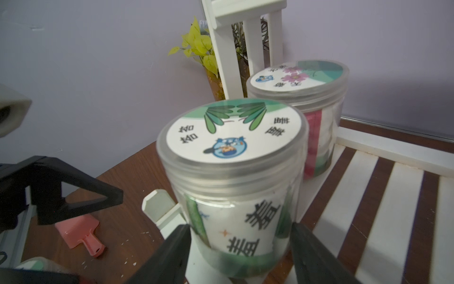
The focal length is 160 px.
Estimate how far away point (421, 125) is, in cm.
37.0
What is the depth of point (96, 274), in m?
0.274
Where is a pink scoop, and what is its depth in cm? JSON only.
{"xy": [76, 229], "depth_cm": 31.5}
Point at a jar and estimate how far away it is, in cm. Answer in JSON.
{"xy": [232, 149], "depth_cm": 7.9}
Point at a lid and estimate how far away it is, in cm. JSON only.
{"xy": [305, 82], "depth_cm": 12.7}
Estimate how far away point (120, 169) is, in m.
0.513
